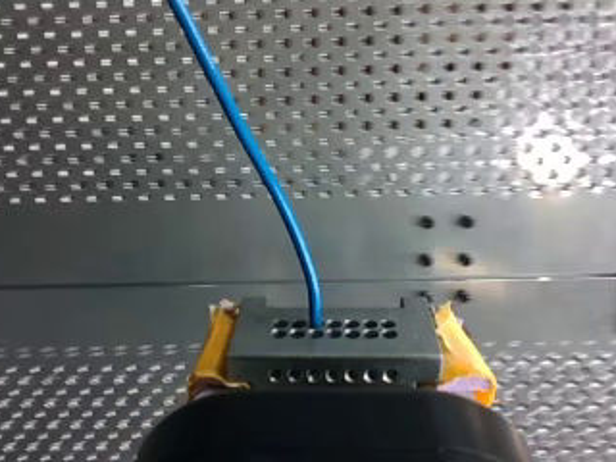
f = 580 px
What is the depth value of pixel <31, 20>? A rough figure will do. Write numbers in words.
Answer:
forty-three centimetres
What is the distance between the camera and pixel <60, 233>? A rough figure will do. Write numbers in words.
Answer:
forty-six centimetres
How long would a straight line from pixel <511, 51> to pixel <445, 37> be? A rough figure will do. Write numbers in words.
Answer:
five centimetres
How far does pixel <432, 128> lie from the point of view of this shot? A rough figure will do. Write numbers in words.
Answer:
forty-three centimetres
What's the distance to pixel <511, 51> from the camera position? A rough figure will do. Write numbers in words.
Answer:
forty-two centimetres
